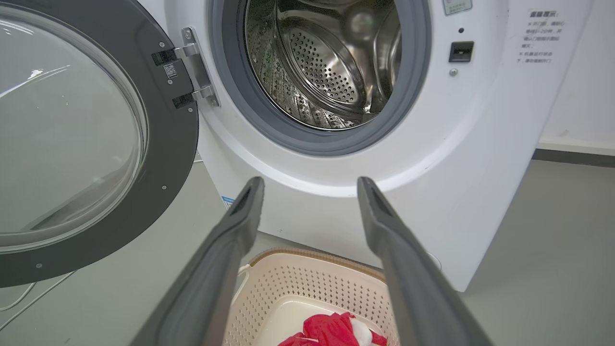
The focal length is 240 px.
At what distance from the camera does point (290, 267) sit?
49.5cm

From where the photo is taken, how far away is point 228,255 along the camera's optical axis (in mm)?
74

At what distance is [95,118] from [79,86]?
1.81 inches

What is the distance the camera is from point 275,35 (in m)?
0.70

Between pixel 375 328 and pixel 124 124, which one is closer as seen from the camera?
pixel 124 124

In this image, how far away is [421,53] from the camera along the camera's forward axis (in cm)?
27.8

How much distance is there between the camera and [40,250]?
0.33m

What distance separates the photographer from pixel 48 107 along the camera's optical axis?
0.29 metres

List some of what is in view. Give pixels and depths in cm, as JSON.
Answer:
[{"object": "steel drum", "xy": [331, 58], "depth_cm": 69.2}, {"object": "door", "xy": [166, 125], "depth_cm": 40.2}]

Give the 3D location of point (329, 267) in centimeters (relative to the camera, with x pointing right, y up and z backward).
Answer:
(4.6, -18.6, -45.8)

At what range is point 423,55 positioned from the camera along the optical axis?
10.98 inches

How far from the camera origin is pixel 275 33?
0.69 meters

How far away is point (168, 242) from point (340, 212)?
1.958 feet

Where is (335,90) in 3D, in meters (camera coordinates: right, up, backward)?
(0.093, 0.253, -0.739)

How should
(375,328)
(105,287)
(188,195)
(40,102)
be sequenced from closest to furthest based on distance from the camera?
(40,102) < (375,328) < (105,287) < (188,195)

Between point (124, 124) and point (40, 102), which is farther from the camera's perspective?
point (124, 124)

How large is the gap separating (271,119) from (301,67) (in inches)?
14.24

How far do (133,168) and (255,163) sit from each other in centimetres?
21.6
